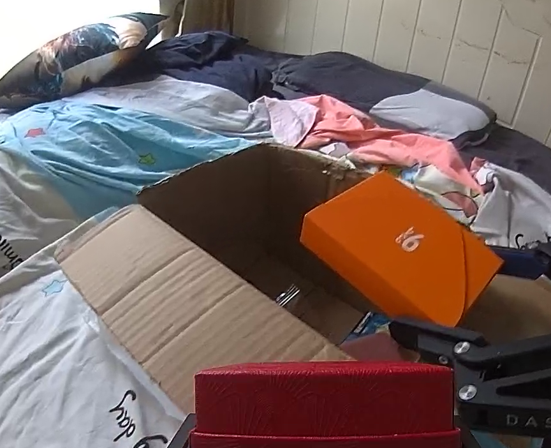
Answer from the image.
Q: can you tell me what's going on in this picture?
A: a black gripper is near an open cardboard box on a messy bed, with an orange box over it and a red object in front.
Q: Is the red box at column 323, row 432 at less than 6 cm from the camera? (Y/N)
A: N
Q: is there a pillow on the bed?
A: yes, there's a pillow at the back of the bed.
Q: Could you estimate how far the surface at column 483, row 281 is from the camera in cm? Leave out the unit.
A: 19.2
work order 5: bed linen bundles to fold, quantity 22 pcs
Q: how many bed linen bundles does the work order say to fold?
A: 22 pcs
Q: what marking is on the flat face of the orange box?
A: it has a small white logo printed on it.
